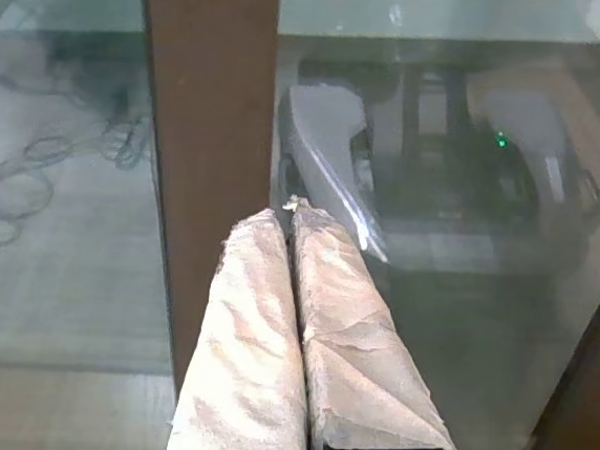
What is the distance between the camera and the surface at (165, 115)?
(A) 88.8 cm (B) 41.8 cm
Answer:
B
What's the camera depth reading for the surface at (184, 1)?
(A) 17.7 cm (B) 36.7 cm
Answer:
B
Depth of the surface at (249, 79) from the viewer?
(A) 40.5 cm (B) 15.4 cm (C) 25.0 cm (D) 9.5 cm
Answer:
A
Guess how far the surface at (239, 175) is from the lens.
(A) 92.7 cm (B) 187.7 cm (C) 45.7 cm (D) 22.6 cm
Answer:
C
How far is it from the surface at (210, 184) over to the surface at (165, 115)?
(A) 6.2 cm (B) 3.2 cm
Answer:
A
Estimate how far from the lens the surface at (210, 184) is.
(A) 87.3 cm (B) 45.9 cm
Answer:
B
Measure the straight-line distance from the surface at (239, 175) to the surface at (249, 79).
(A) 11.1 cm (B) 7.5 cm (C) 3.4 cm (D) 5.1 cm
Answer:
B
